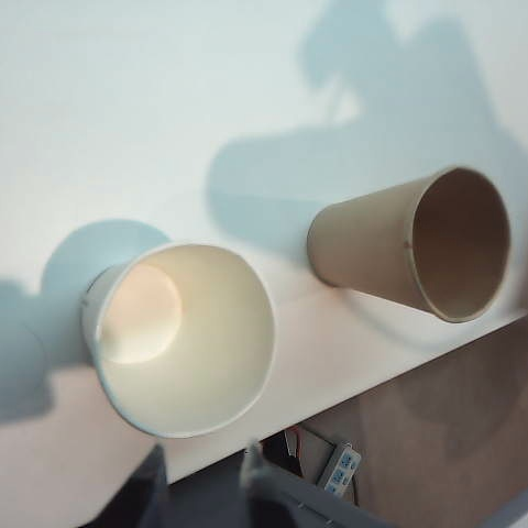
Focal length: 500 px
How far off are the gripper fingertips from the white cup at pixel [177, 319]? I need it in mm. 183 mm.
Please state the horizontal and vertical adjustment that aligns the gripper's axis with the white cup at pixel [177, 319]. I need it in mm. Left by 35 mm, then down by 80 mm.
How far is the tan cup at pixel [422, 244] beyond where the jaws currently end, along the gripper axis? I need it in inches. 8.1 in.
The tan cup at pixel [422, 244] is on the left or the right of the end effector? Right.
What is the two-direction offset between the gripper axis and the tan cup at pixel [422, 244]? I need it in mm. Right by 109 mm, then down by 56 mm.
